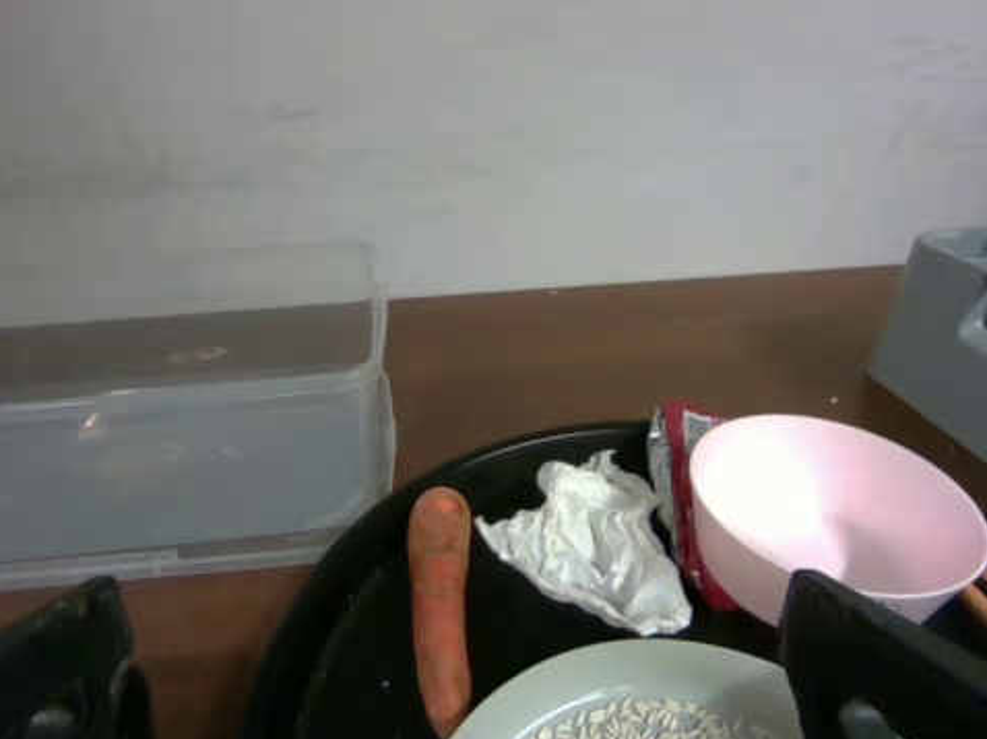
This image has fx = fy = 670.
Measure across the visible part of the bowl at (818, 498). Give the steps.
Physical span ≈ 11.9 cm
Edge pixels: (694, 522), (980, 514)
Span in pixels = √((980 - 694)² + (522 - 514)²) = 286 px
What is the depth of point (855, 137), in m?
0.610
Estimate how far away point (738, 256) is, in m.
0.655
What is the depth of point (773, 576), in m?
0.264
